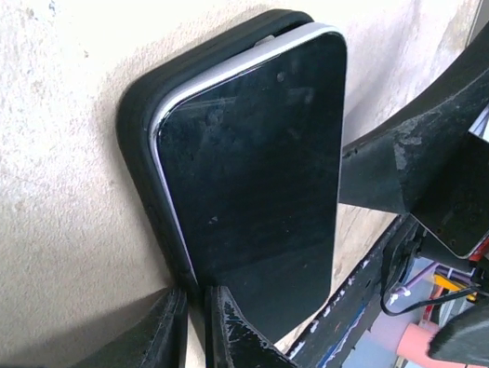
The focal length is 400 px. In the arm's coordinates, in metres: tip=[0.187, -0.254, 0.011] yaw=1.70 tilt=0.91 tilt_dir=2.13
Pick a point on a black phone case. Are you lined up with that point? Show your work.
Black phone case: at (274, 22)
Where the gripper would land if lowered straight down: (183, 287)
Error right in the image ≈ 0.024 m
Error up in the image ≈ 0.090 m
Image right, in the arm's axes = (cos(yaw), sin(yaw)) = (cos(1.70), sin(1.70)) = (-0.129, 0.992)
Image up, in the arm's axes = (-sin(yaw), cos(yaw)) = (-0.992, -0.129)
Move = error right × image right + error up × image up = 0.024 × (-0.129, 0.992) + 0.090 × (-0.992, -0.129) = (-0.092, 0.012) m
Target = tip + move = (0.187, -0.254) + (-0.092, 0.012) = (0.095, -0.242) m
Length of the move = √((-0.092)² + 0.012²) = 0.093 m
Lined up (within 0.02 m)? 0.093 ≥ 0.02, so no
